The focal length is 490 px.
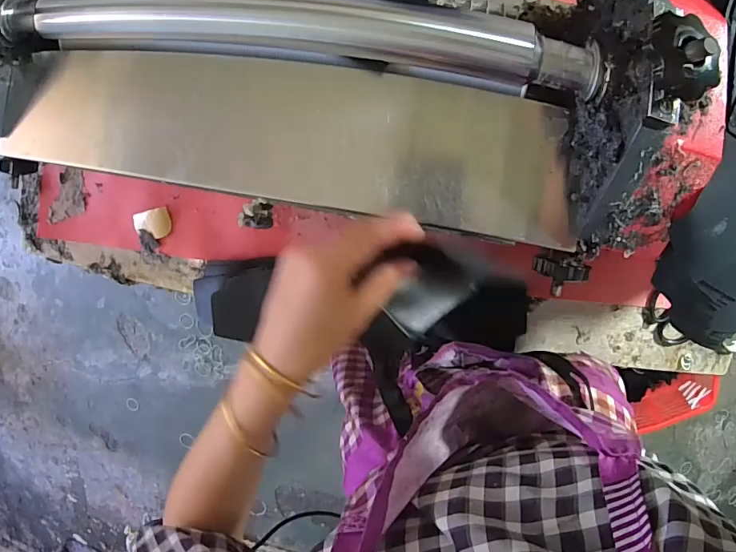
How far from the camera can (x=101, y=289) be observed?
133.4cm

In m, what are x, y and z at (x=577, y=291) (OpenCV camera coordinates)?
(0.239, 0.021, 0.528)

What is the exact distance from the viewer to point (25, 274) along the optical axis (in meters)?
1.337

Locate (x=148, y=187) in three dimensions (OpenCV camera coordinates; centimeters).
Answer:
(-26.3, -10.3, 54.3)

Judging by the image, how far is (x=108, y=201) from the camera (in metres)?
0.548

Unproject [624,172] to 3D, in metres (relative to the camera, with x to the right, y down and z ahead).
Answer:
(0.156, -0.059, 0.265)

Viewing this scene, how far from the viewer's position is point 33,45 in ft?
1.088

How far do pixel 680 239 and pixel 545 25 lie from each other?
0.632 ft

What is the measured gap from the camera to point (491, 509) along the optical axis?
22.9 centimetres

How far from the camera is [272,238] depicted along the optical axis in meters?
0.539

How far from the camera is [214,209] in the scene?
0.539 metres

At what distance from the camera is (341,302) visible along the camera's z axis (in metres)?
0.299

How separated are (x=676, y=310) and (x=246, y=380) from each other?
1.081 feet

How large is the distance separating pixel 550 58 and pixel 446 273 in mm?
161

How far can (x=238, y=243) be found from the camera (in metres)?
0.546
